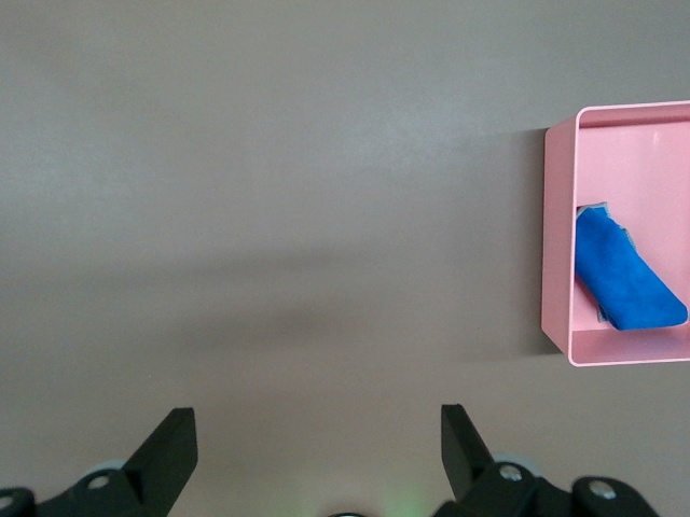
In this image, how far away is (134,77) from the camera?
1.892 feet

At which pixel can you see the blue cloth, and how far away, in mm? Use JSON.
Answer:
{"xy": [626, 283], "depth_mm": 572}

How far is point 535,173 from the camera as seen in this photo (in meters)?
0.59

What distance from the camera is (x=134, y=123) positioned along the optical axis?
587mm

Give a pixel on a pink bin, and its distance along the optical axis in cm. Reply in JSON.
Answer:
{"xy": [557, 237], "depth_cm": 55.3}

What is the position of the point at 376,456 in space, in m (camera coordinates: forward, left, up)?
(0.672, -0.047, -0.317)

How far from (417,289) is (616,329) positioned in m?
0.31

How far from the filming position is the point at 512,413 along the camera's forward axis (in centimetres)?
65.4

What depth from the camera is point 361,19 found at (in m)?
0.56

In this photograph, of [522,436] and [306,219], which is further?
[522,436]

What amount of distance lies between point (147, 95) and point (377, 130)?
32.7cm

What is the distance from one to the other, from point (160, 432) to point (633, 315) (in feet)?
2.13

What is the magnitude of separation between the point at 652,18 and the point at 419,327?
20.69 inches

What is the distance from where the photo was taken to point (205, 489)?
0.69 meters

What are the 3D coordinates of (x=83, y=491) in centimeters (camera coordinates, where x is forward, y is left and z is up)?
(10.0, 6.4, -5.6)

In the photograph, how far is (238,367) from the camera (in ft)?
2.13

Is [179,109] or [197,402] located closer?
[179,109]

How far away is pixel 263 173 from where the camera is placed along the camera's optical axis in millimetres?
597
